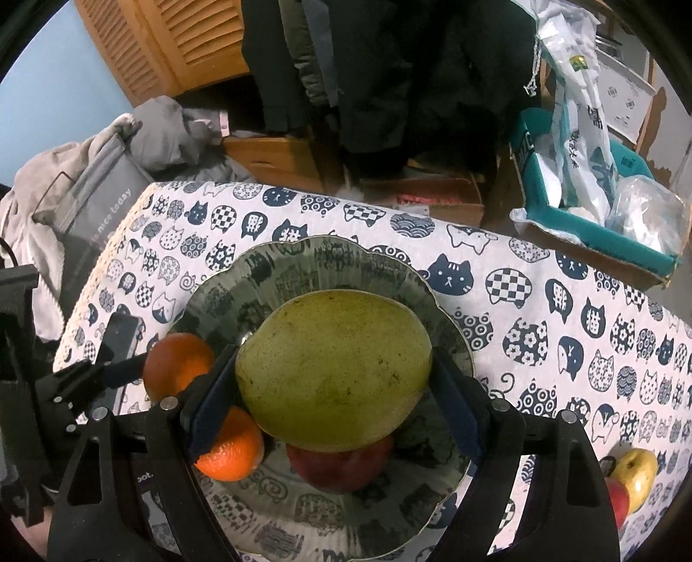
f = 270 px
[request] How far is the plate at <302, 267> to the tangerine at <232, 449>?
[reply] 0.167 m
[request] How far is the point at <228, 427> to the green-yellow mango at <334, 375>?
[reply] 0.125 m
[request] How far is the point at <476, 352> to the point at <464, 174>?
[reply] 0.520 m
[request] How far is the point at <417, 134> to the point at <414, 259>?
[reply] 0.365 m
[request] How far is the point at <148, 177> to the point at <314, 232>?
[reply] 0.422 m
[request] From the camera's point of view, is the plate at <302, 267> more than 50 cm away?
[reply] no
